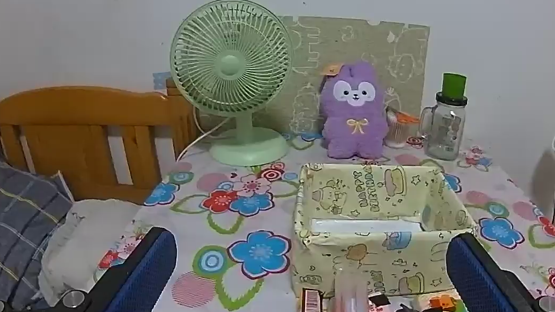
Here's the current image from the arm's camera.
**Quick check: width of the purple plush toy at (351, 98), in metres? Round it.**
0.13 metres.

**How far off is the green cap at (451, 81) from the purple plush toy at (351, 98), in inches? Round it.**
9 inches.

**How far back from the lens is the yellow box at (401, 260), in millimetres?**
311 millimetres.

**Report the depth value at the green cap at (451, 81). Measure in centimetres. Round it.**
63 centimetres.

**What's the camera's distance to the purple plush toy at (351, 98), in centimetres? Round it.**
68 centimetres.

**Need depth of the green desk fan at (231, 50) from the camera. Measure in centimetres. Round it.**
52 centimetres.

